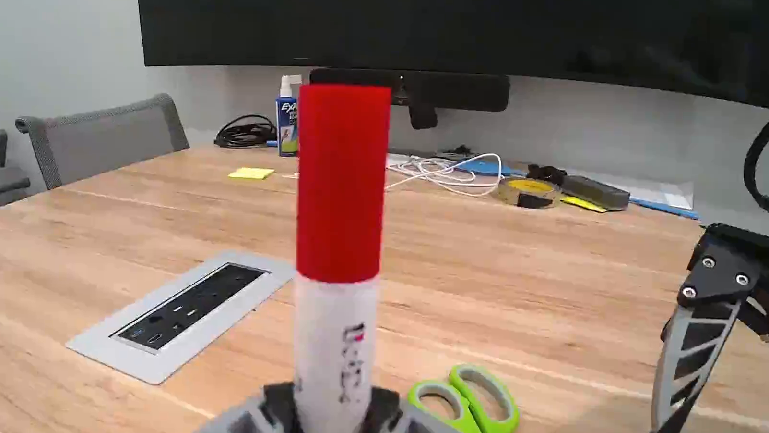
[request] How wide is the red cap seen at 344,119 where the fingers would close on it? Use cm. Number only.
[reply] 1.6
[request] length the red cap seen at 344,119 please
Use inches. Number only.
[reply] 1.4
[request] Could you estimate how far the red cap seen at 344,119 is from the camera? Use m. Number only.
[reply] 0.080
